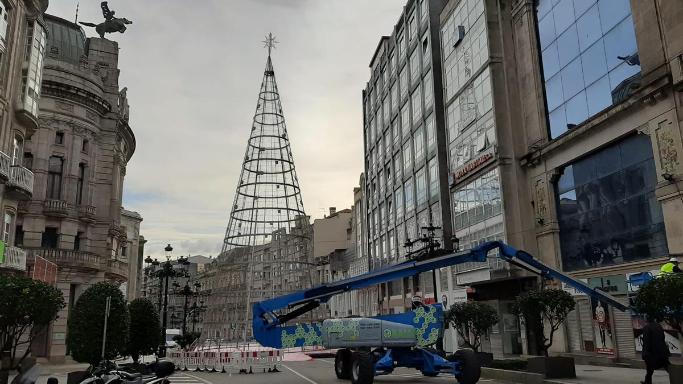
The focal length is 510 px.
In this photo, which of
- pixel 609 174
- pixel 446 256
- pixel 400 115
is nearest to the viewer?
pixel 446 256

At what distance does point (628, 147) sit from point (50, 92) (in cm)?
3426

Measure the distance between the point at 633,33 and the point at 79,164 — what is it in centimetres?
3407

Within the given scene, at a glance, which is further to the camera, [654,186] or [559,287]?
[559,287]

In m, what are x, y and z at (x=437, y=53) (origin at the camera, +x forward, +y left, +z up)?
(40.81, -7.67, 11.05)

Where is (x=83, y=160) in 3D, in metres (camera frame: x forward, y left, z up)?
(36.09, 18.16, 2.20)

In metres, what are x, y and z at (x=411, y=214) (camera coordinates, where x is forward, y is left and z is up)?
(44.66, -6.07, -1.93)

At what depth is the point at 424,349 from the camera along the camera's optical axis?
16234mm

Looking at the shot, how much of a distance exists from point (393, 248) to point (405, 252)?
4975 millimetres

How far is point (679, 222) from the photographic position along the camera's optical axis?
18.7 meters

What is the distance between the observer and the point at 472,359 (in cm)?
1495

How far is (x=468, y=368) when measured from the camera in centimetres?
1488

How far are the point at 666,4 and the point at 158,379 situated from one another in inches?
864

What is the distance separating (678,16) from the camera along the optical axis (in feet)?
63.3

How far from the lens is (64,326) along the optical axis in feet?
108

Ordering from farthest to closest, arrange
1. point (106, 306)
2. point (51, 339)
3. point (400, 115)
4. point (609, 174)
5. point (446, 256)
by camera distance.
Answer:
point (400, 115) > point (51, 339) > point (609, 174) > point (106, 306) > point (446, 256)

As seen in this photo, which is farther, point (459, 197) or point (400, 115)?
point (400, 115)

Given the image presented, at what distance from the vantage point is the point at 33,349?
104ft

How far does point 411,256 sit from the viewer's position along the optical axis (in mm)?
38875

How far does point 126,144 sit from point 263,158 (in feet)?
53.8

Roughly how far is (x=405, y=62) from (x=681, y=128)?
31346 millimetres

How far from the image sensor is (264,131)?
3825 cm

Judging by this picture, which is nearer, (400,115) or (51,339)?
(51,339)
